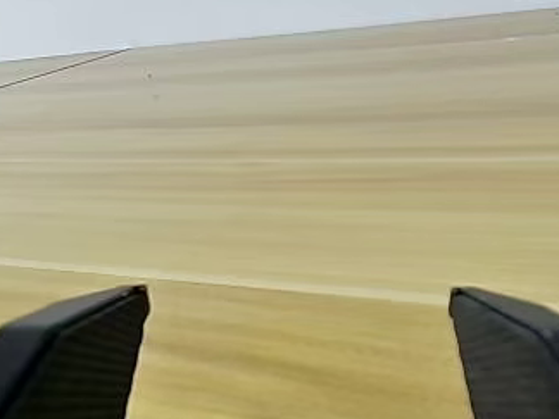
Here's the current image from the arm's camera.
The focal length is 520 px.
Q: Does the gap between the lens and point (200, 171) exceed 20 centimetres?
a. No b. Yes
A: b
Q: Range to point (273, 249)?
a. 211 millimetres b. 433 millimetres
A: a
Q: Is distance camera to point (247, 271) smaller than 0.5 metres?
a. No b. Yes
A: b
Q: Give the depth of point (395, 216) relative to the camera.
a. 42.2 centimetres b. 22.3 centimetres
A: b
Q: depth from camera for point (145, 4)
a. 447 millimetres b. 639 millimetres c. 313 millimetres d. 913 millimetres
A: b
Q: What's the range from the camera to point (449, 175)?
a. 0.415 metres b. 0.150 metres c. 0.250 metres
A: c
